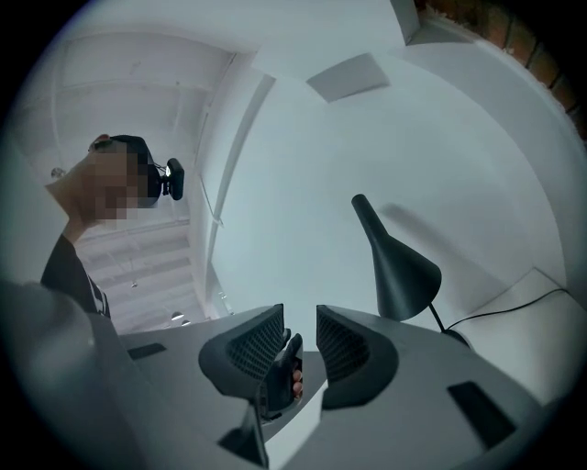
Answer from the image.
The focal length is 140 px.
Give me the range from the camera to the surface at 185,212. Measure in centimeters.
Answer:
I'd say 211.0 centimeters.
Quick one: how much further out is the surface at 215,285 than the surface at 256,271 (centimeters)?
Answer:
155.8 centimeters, approximately.
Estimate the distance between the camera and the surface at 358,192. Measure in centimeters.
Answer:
Maybe 40.4 centimeters.
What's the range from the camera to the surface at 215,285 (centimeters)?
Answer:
Somewhere near 250.5 centimeters.
